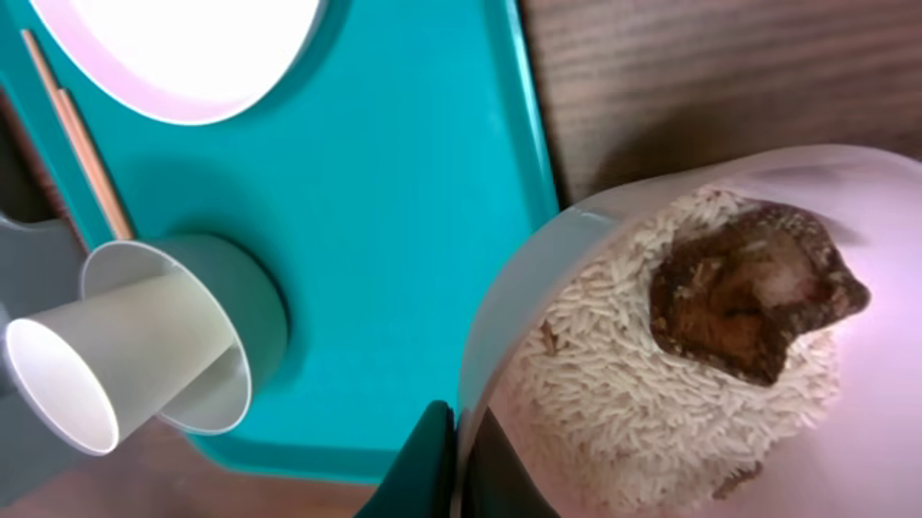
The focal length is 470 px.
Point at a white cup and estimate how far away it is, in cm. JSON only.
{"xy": [107, 353], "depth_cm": 21.4}
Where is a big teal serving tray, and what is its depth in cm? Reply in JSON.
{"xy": [372, 180], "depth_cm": 22.4}
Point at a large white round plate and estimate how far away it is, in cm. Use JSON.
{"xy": [188, 58], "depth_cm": 22.0}
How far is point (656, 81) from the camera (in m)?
0.171
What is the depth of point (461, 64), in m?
0.191
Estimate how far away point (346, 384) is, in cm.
28.1
